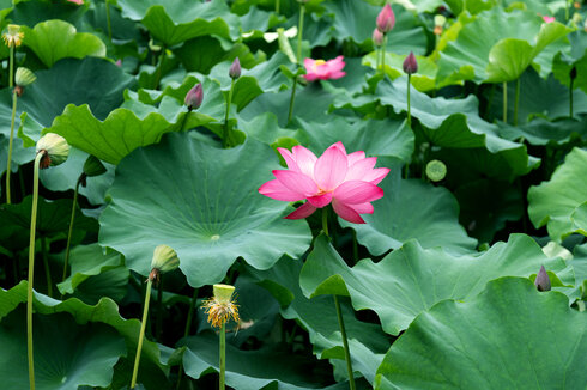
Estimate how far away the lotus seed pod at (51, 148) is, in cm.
368.5
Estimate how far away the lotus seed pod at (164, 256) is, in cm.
361.0
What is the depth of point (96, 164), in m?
3.989
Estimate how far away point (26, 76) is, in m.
3.953
